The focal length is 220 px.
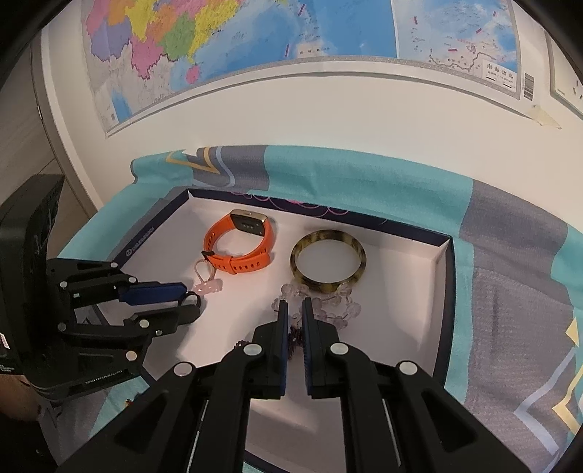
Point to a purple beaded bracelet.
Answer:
(294, 340)

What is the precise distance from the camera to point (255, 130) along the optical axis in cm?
27.1

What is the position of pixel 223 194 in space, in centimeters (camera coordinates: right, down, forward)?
(-7.8, -6.5, 23.7)

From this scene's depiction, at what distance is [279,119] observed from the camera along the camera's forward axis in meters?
0.244

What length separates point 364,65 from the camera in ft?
0.509

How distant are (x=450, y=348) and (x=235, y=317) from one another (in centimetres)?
14.8

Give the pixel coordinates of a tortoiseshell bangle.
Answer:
(328, 260)

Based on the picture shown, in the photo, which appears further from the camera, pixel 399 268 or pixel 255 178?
pixel 255 178

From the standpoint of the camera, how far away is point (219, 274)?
0.625 ft

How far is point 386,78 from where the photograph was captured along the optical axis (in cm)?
15.6

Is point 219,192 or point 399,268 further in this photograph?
point 219,192

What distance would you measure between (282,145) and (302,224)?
13.0 cm

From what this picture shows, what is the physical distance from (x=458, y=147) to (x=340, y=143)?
13.6cm

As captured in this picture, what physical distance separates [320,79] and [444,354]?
0.266m

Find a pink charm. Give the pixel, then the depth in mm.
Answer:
[208,287], 181 mm

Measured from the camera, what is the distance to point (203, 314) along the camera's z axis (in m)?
0.166

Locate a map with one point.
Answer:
[255,44]

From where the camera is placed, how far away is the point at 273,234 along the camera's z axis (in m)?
0.209

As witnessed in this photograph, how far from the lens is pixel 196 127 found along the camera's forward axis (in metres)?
0.306

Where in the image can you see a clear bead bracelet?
[343, 309]

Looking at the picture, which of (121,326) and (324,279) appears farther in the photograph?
(324,279)

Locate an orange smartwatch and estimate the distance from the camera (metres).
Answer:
[241,247], 0.211 metres

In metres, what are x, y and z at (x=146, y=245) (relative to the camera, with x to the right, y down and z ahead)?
(-0.171, -0.007, 0.221)
